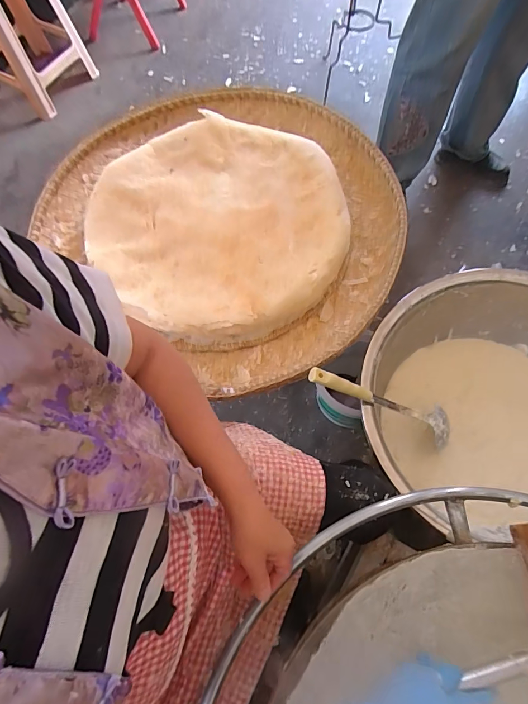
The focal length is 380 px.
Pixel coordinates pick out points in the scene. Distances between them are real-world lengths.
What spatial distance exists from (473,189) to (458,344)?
2.716 feet

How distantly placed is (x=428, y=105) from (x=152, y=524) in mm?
1233

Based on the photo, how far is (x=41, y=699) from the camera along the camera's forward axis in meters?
0.181

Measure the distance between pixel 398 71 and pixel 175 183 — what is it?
26.74 inches

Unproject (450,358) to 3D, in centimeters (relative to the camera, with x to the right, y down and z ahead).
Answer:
(43.7, 2.7, 88.7)

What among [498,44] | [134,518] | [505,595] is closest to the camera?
[134,518]

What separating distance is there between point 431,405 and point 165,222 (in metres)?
0.713

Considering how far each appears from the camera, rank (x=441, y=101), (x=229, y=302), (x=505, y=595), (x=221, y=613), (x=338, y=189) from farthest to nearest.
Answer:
(x=441, y=101) > (x=338, y=189) > (x=229, y=302) > (x=221, y=613) > (x=505, y=595)

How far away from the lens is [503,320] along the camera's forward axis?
85.9 centimetres

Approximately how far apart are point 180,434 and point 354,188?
0.778 m

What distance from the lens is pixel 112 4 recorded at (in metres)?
1.910

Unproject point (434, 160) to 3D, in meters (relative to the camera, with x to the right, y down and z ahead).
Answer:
(0.629, -0.683, 1.476)

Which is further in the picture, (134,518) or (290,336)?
(290,336)

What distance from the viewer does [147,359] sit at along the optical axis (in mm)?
407

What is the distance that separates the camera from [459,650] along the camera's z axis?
368 mm

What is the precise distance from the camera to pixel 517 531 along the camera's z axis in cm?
41.5

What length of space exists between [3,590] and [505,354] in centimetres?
98.7

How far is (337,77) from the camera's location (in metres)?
1.737

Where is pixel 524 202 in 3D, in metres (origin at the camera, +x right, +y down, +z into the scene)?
(0.918, -0.505, 1.385)

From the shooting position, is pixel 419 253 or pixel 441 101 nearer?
pixel 441 101

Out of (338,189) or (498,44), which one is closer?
(338,189)

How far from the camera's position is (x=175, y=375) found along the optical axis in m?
0.421

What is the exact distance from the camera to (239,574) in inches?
17.02
